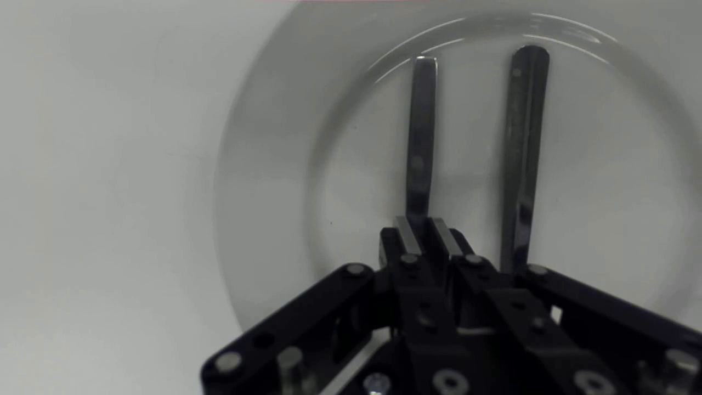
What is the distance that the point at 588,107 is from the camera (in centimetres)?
17.1

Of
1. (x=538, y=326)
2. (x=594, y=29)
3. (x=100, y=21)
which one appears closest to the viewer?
(x=538, y=326)

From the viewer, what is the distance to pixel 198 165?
7.85 inches

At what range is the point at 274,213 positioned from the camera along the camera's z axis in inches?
7.72

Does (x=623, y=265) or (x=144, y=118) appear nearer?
(x=623, y=265)

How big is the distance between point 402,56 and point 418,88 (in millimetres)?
18

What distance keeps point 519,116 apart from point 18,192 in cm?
27.0

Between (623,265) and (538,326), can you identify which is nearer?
(538,326)

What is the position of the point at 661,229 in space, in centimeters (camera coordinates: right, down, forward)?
(14.4, 1.5, 17.1)

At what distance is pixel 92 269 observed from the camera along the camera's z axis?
211 millimetres

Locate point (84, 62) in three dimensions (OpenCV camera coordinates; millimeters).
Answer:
(-141, -73, 203)

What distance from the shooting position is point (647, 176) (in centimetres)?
17.0

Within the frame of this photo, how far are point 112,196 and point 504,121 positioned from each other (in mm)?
207

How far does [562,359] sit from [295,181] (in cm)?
14.3

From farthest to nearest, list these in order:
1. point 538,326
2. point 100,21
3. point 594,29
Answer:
point 100,21
point 594,29
point 538,326

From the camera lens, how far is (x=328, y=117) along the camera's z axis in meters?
0.186

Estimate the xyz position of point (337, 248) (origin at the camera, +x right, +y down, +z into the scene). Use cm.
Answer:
(-0.4, 2.6, 18.9)

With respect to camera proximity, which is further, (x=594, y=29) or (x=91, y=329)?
(x=91, y=329)

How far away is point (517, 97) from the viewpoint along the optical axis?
171mm

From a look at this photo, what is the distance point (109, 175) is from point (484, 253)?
0.201 m

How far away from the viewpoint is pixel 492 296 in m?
0.100

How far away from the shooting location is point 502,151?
6.90 inches

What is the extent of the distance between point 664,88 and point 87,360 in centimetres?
32.6
